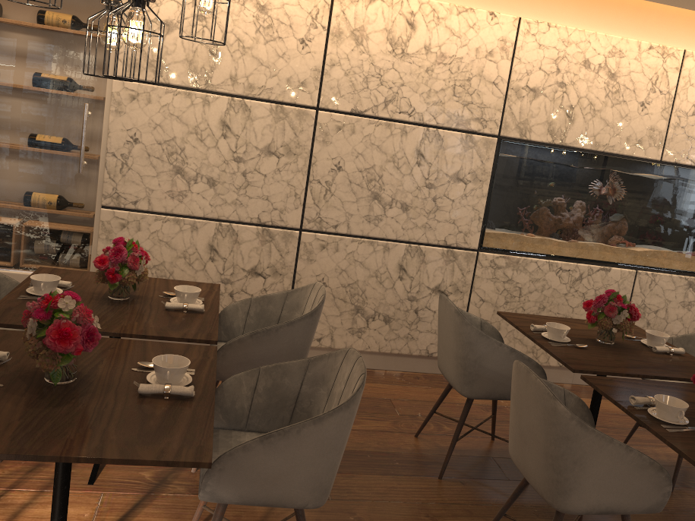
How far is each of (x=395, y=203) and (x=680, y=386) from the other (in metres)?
2.09

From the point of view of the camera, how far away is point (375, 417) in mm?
3963

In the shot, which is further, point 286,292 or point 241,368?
point 286,292

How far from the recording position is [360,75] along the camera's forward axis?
424 cm

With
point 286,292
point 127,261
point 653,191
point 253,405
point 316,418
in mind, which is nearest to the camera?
point 316,418

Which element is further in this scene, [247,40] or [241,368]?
[247,40]

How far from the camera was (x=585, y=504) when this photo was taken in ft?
7.75

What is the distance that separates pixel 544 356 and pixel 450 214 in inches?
51.5

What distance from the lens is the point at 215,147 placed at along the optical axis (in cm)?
419

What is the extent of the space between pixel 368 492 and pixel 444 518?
36 centimetres

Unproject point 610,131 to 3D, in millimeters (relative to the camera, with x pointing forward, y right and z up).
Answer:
(4621, 1829, 901)

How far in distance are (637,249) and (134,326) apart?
3677 millimetres

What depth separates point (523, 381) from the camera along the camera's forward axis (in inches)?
98.8

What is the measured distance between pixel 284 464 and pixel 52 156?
9.32ft

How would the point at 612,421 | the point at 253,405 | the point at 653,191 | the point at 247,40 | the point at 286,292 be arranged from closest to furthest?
the point at 253,405, the point at 286,292, the point at 247,40, the point at 612,421, the point at 653,191

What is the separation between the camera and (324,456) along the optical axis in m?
2.14

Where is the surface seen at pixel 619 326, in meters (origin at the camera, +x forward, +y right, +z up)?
(3.47, 1.40, -0.34)

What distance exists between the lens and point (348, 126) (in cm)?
430

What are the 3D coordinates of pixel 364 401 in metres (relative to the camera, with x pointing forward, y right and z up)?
(4.17, 0.11, -0.86)

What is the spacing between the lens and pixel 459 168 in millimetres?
4496

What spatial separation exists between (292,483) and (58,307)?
90cm

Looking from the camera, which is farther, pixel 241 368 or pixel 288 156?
pixel 288 156

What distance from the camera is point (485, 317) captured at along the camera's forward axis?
15.6ft
